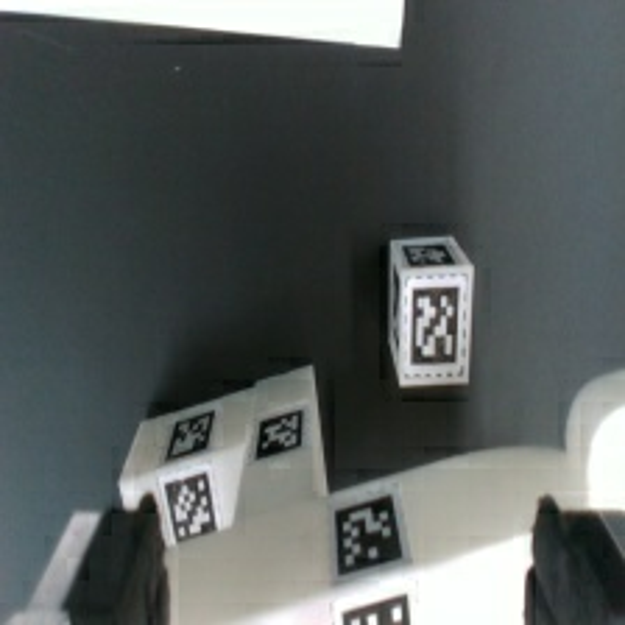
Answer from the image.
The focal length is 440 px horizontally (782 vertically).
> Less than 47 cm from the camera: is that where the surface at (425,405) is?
Yes.
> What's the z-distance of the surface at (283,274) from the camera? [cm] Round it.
22 cm.
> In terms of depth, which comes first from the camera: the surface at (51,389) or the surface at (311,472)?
The surface at (311,472).
